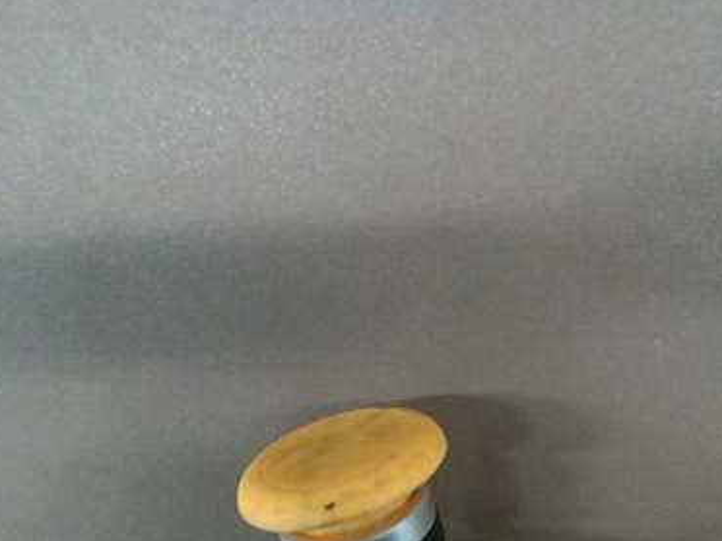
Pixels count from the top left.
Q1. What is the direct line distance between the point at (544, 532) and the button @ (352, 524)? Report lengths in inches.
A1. 1.9

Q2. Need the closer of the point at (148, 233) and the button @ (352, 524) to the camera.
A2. button @ (352, 524)

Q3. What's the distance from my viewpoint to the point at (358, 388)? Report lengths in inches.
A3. 6.4

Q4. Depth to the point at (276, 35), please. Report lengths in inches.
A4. 6.2

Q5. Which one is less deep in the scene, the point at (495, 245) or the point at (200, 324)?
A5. point at (495, 245)

